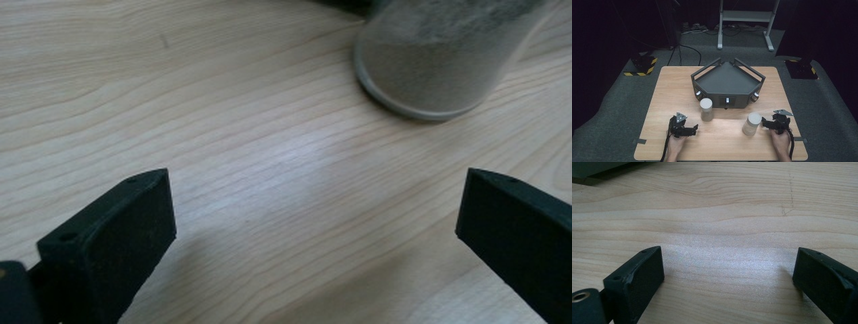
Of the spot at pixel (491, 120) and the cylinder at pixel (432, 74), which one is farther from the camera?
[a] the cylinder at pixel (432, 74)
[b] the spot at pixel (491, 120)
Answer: b
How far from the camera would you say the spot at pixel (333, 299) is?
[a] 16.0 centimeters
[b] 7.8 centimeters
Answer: a
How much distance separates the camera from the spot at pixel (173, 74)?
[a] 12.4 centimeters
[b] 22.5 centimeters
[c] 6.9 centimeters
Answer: b
